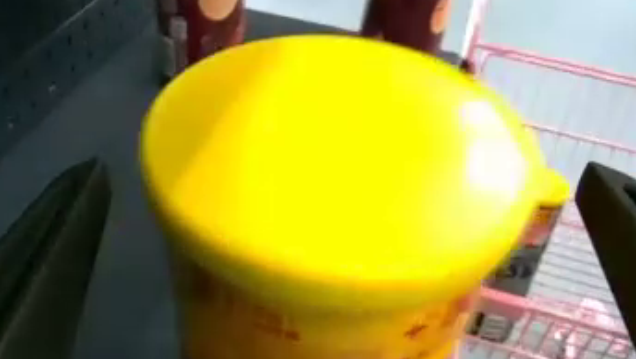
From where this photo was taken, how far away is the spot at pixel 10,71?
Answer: 0.398m
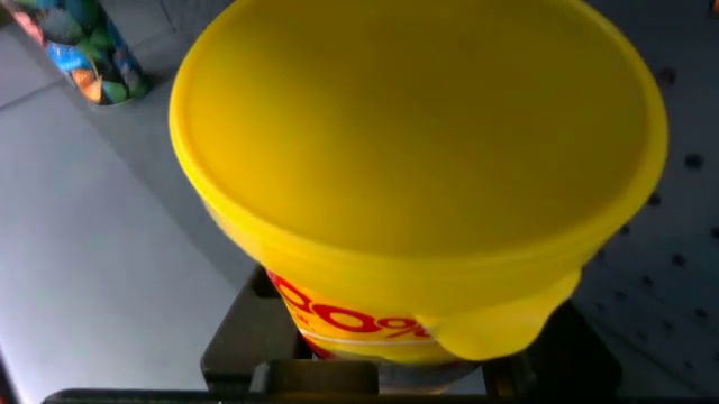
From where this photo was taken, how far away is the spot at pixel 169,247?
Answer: 0.281m
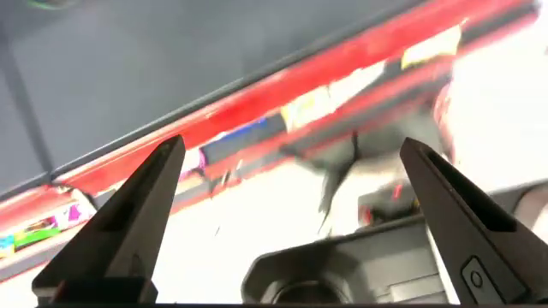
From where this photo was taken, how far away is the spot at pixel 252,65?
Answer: 0.249m
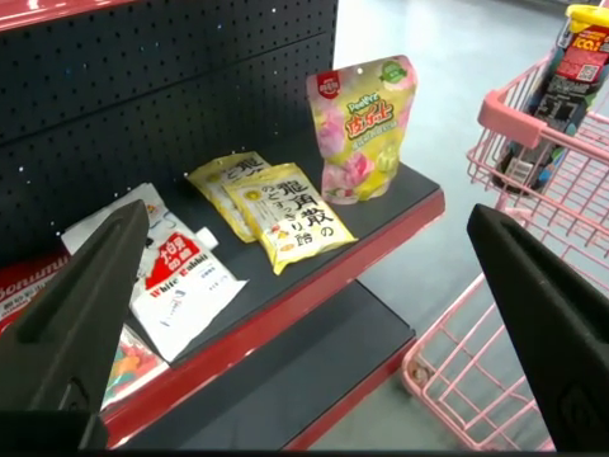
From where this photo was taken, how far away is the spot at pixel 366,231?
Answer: 0.614m
